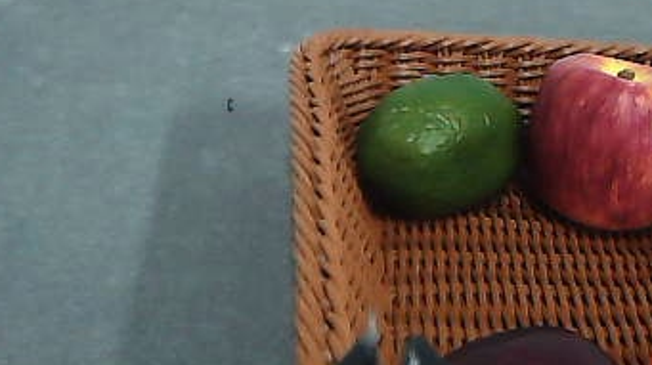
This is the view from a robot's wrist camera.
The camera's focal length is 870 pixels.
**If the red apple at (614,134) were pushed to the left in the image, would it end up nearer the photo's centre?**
Yes

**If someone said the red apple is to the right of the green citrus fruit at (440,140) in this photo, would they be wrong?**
No

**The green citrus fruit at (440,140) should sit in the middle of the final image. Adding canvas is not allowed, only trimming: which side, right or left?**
Left

